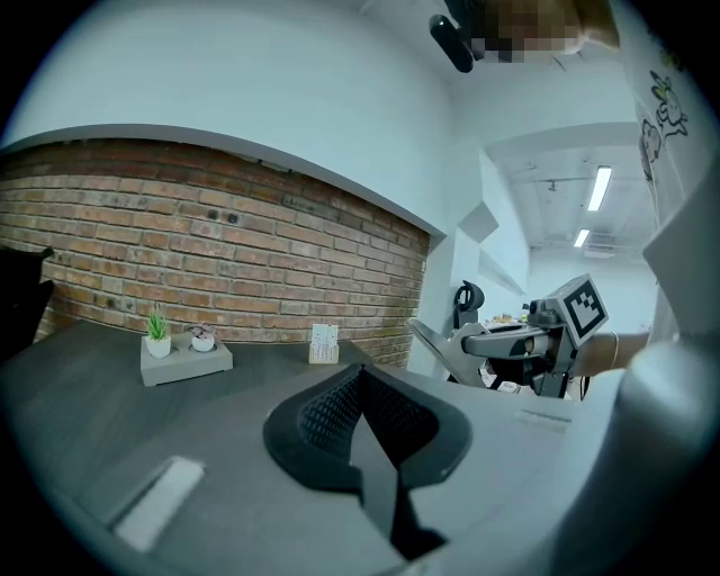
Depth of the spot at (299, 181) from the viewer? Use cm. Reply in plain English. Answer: Close to 59.0 cm.
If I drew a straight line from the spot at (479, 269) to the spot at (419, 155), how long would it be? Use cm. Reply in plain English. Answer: Around 151.9 cm.
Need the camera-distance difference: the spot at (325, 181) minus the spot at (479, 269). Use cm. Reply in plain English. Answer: Just about -114.1 cm.
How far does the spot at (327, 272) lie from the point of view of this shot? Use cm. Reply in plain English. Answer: 70.9 cm from the camera.
